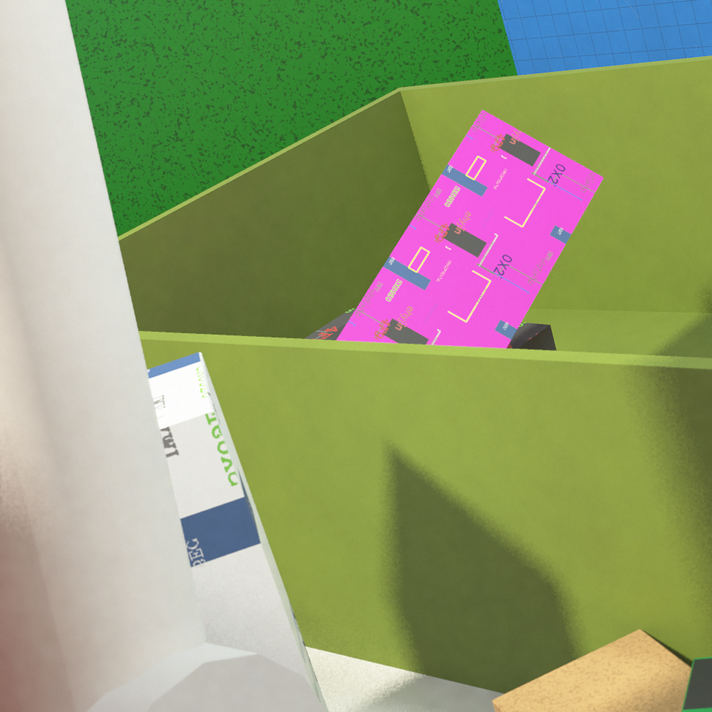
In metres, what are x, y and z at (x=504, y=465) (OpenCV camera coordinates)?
(0.061, 0.045, 0.702)

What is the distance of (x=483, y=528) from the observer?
72.9 centimetres

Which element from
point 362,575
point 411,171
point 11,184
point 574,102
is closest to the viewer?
point 11,184

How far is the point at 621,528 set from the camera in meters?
0.67

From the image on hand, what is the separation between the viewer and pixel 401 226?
1.21 meters

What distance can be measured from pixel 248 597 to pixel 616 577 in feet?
0.49

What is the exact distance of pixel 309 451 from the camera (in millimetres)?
789

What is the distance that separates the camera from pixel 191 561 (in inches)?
25.46

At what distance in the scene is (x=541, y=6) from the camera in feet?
5.34

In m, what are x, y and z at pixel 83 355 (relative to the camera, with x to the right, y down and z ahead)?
(-0.074, 0.000, 0.470)

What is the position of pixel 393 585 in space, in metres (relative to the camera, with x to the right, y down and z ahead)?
(0.017, 0.106, 0.792)

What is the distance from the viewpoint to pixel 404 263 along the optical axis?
0.86 metres

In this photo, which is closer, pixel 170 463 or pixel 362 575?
pixel 170 463

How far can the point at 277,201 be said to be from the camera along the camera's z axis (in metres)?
1.13

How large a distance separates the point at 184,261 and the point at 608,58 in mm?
654

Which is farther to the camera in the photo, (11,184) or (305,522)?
(305,522)

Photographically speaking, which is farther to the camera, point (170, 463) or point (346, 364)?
point (346, 364)

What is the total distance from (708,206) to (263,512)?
1.285 feet

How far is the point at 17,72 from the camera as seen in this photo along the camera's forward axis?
1.484 ft

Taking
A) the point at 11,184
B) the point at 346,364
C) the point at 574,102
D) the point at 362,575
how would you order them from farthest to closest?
the point at 574,102 > the point at 362,575 > the point at 346,364 > the point at 11,184

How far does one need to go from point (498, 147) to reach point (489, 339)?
11.4 cm

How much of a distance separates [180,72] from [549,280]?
3.30 metres

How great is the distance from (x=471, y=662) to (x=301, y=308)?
42.0 cm
